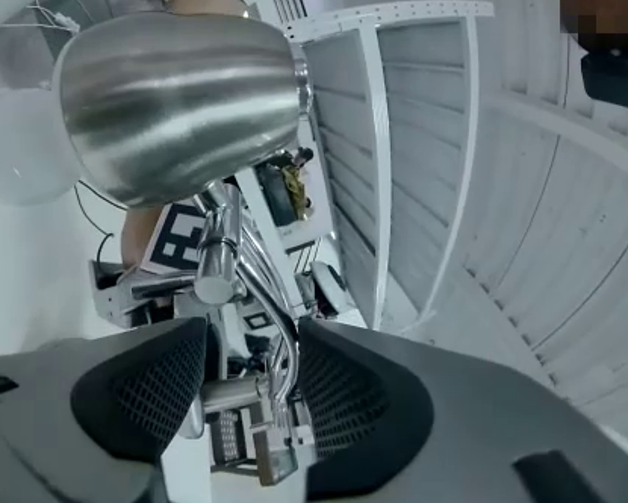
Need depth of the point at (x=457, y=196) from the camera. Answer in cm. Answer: 99.4
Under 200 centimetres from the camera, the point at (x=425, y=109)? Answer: yes
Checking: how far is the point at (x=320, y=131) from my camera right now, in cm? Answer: 110.1
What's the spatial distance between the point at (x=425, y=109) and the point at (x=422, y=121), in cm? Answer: 6.6
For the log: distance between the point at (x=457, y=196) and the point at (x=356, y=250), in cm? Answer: 60.6
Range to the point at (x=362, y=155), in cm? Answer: 82.9
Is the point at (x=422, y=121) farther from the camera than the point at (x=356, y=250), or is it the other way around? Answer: point at (x=356, y=250)
